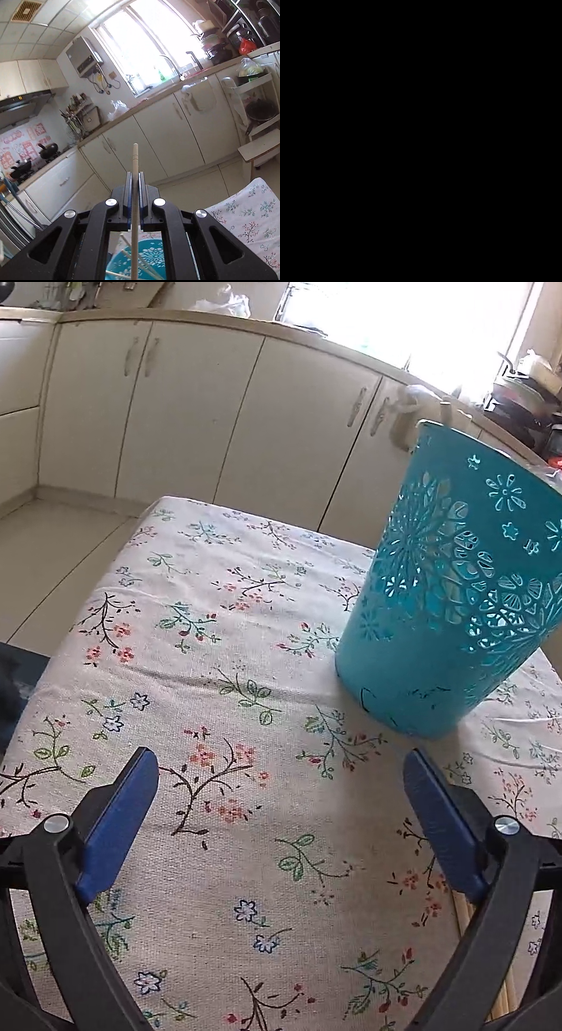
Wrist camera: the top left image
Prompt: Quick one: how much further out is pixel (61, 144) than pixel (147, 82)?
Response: 24.2 cm.

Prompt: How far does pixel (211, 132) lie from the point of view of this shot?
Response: 94.8 cm.

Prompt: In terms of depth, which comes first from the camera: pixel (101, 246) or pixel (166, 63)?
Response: Pixel (101, 246).

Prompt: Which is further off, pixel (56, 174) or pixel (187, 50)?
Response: Pixel (187, 50).

